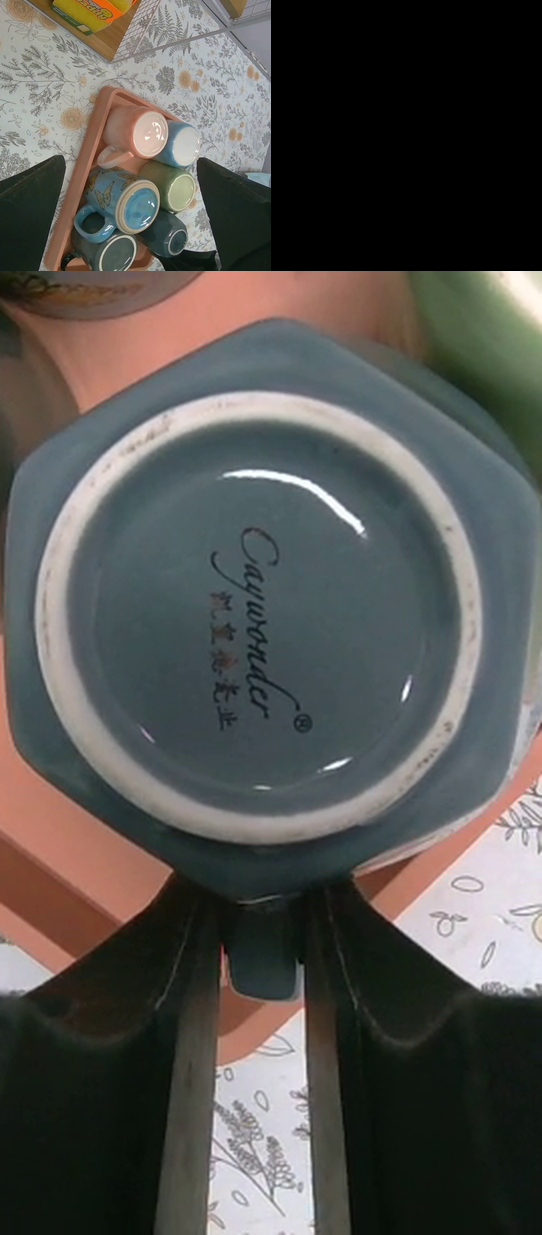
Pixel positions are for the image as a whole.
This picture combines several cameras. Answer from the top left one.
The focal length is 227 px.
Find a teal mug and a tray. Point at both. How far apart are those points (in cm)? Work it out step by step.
Teal mug: at (169, 239), depth ≈ 38.1 cm
Tray: at (72, 193), depth ≈ 38.8 cm
Difference in the image plane ≈ 18.1 cm
Depth difference = 38.8 - 38.1 = 0.7 cm
Straight-line distance = sqrt(difference in the image plane^2 + depth difference^2) = sqrt(18.1^2 + 0.7^2) = 18.1 cm
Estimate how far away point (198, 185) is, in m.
0.614
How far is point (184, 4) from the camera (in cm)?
50.4
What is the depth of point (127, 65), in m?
0.442
